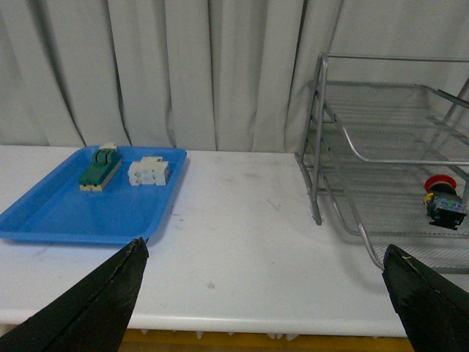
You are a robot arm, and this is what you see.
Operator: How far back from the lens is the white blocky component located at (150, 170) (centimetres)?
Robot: 58.6
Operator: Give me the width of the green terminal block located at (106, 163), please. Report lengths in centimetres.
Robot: 5.3
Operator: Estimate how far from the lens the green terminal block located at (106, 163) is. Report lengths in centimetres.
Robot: 62.1
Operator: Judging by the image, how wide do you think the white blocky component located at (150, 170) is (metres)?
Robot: 0.080
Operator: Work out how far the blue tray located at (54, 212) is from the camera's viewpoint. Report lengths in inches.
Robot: 20.8
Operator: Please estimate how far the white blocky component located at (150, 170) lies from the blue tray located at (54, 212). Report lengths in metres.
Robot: 0.187
